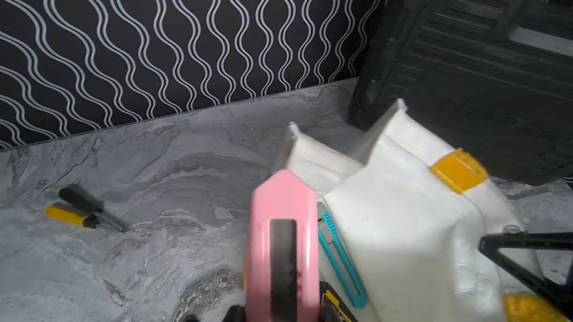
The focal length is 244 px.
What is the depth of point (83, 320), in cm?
34.2
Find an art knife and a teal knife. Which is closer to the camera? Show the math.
Art knife: at (283, 203), depth ≈ 9.2 cm
Teal knife: at (342, 258), depth ≈ 38.3 cm
Compare the depths: 9.2 < 38.3
Closer: art knife
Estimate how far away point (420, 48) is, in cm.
31.3
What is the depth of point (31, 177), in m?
0.42
